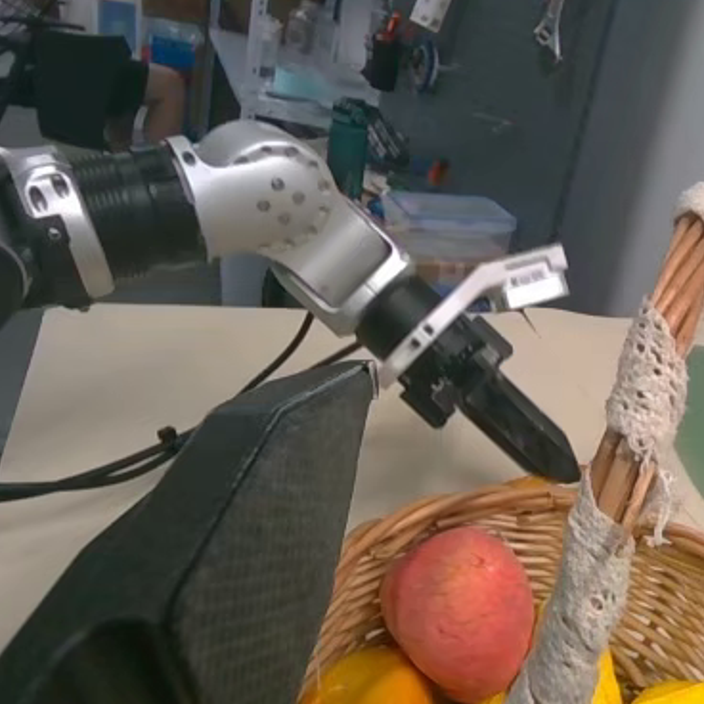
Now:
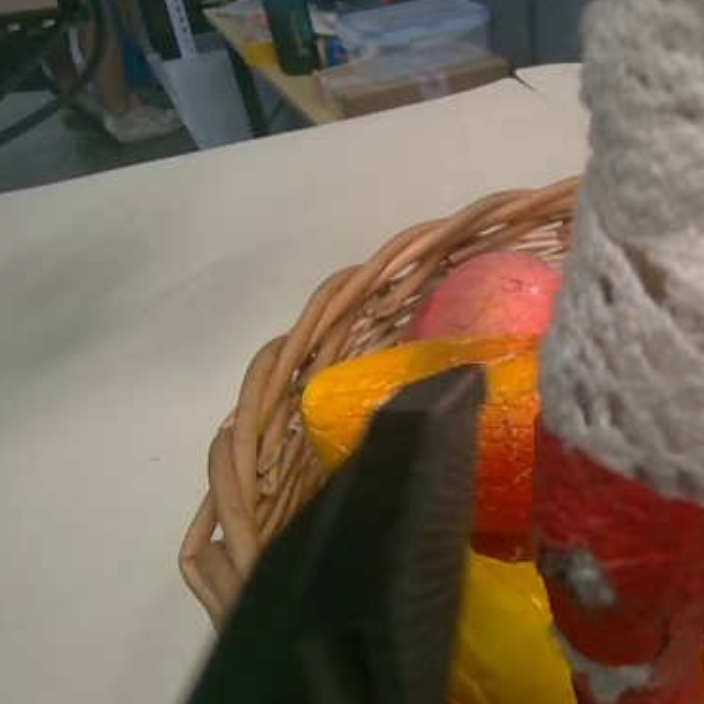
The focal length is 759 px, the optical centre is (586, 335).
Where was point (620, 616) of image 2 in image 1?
out of view
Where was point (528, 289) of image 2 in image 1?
[487, 567]
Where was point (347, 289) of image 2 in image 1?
[364, 540]
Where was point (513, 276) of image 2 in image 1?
[479, 554]
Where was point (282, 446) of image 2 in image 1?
hidden
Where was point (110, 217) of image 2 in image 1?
[162, 354]
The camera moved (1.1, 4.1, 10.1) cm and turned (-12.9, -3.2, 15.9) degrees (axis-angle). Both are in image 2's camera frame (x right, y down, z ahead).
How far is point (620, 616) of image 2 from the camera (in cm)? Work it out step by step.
Same point in image 1: out of view, so can't triangulate
Depth ≈ 7.0 cm
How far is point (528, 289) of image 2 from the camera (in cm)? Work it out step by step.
Same point in image 1: (487, 567)
Lens distortion: small
Without the rotation = (487, 567) rotated by (12.9, 3.2, -15.9) degrees = (574, 402)
Shift in y = 402 − 289 = 113 px
Pixels from centre = 402 − 335 = 67 px
Depth = (focal length × move down − pixels from centre × move ahead) ÷ shift = (759 × 4.1 − 67 × 10.1) ÷ 113 = (3111.9 − 676.7) ÷ 113 = 2435.2 ÷ 113 = 21.6 cm
